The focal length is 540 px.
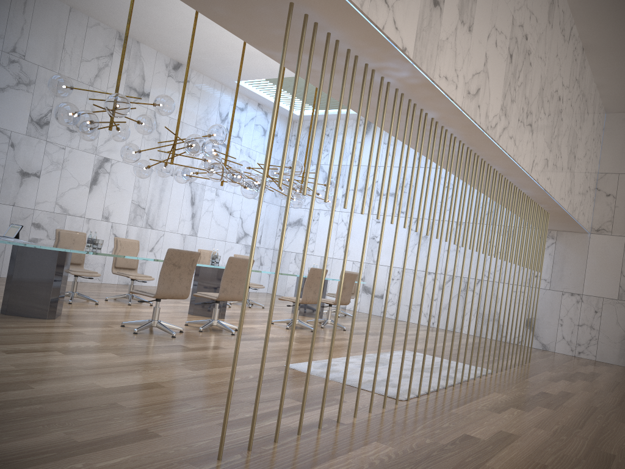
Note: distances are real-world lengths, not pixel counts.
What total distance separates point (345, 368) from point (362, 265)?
73 centimetres

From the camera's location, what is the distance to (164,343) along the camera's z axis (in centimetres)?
569

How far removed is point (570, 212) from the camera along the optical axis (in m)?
8.89

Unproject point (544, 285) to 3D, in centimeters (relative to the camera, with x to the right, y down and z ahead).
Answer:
(486, 107, 1134)

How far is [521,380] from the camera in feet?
22.4

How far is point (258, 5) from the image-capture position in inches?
123

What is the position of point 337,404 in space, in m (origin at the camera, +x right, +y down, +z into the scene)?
(0.20, 1.34, 4.28)

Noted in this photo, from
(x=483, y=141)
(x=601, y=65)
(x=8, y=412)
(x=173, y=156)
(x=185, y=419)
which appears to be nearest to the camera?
(x=8, y=412)

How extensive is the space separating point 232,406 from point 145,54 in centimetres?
944

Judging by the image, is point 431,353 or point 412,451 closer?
point 412,451

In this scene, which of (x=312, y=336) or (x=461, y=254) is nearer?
(x=312, y=336)

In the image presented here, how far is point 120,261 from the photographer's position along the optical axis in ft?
28.5

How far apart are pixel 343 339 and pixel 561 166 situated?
13.5 feet

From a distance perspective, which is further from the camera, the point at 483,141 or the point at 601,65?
the point at 601,65

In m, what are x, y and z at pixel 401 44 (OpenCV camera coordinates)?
(0.56, -1.20, 3.42)

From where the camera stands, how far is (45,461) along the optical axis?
2.48 m

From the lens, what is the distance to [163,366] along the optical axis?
4655mm

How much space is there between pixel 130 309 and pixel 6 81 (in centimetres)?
461

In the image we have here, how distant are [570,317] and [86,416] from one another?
10.2 m

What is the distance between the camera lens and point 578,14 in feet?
24.5

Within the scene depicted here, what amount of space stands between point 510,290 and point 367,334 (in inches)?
340

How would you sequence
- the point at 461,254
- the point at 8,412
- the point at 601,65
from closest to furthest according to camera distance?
the point at 8,412, the point at 601,65, the point at 461,254

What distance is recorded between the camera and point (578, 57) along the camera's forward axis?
816 centimetres
